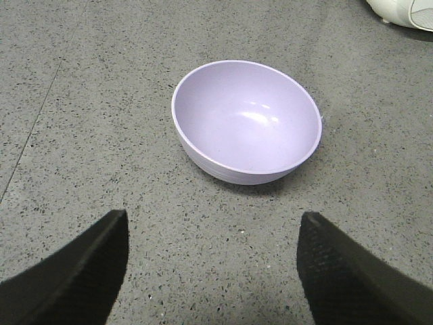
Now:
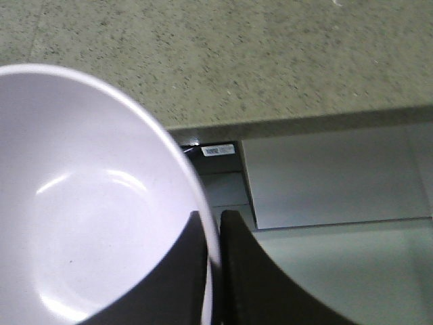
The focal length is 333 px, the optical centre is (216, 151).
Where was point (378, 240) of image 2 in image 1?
out of view
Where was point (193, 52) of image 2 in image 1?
[231, 245]
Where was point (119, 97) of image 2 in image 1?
moved
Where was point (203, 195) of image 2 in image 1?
moved
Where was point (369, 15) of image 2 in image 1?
[428, 238]
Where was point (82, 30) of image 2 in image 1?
[80, 177]
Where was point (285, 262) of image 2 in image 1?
out of view
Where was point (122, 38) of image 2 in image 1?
[137, 203]
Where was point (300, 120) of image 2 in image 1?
out of view
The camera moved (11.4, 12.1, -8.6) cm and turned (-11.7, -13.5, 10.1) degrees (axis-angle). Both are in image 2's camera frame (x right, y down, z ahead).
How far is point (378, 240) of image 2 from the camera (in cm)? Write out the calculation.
Same point in image 1: out of view, so can't triangulate
Depth by eye ≈ 104.3 cm
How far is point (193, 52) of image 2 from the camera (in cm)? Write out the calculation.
Same point in image 1: (231, 245)
Lens distortion: small
With the camera's turn undone = (231, 245) rotated by (11.7, 13.5, -10.1) degrees = (321, 166)
Parallax in x = 321 - 193 = 128 px
Pixels from centre = 321 - 216 = 105 px
Depth = (focal length × move right - pixels from centre × move ahead) / parallax = (333 × 11.4 - 105 × (-8.6)) / 128 = (3796.2 - (-903)) / 128 = 4699.2 / 128 = 36.7 cm
